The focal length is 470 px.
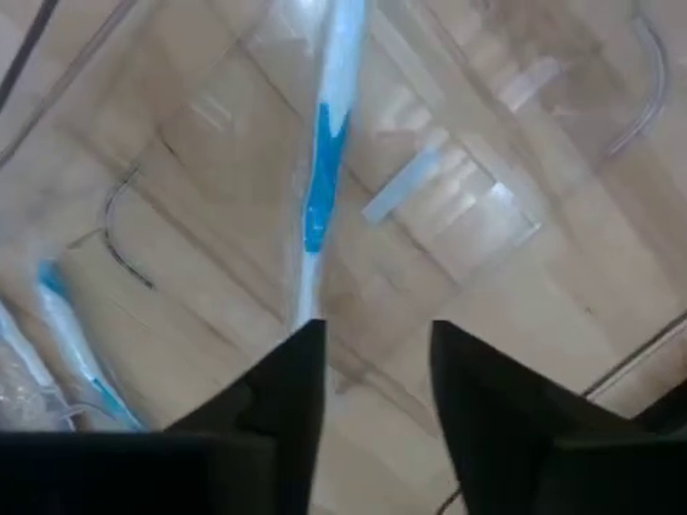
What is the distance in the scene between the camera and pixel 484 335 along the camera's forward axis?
0.774 feet

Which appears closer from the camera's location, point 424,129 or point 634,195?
point 424,129

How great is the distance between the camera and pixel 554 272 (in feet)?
0.750

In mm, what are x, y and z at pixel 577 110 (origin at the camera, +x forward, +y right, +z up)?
(204, 102, 64)

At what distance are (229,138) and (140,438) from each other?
6.78 inches

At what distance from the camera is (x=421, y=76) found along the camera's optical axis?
7.57 inches

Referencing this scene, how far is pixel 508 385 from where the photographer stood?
0.074 m

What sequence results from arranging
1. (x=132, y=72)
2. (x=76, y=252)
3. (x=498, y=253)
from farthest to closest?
(x=498, y=253) → (x=76, y=252) → (x=132, y=72)

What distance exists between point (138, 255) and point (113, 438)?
0.605 ft

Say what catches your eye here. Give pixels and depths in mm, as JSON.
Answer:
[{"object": "blue toothbrush", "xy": [322, 170], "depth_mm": 193}]

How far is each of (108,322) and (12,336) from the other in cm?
4.3

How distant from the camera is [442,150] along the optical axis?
0.667 ft

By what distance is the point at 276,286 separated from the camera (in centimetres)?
21.6

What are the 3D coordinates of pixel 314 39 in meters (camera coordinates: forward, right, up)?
(0.183, -0.012, 0.086)

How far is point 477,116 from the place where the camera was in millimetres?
200

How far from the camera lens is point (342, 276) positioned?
8.55 inches

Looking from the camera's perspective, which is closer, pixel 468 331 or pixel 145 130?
pixel 145 130

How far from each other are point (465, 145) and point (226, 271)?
120mm
